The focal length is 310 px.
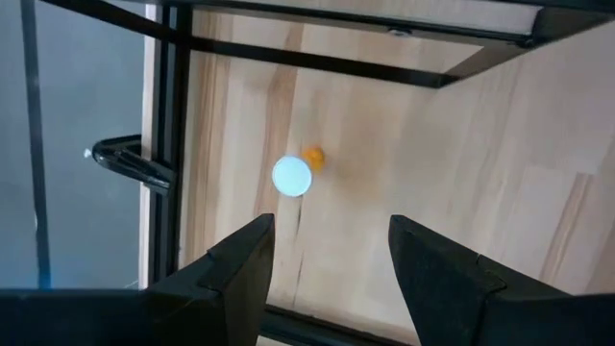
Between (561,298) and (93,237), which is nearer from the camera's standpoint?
(561,298)

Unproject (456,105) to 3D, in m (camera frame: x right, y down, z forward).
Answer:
(0.105, -0.050, 0.221)

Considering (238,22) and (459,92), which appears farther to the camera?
(238,22)

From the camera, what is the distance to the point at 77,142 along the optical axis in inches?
51.61

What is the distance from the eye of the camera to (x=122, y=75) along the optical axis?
116.4 cm

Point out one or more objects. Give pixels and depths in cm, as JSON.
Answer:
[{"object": "orange bottle", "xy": [293, 175], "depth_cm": 19.7}]

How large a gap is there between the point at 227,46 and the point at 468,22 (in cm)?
17.8

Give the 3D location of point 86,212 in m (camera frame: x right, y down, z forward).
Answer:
(-0.998, 0.167, 1.375)

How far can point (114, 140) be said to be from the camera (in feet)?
0.94

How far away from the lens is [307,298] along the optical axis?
11.05 inches

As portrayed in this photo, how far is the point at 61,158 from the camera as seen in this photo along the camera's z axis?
134.8cm

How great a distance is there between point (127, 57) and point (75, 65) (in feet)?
1.00

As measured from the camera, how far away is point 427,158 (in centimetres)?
23.3

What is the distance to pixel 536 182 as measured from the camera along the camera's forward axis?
0.22m

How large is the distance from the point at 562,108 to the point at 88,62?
4.954 ft

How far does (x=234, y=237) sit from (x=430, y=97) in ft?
0.62

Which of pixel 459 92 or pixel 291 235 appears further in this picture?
pixel 291 235

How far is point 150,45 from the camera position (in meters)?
0.26
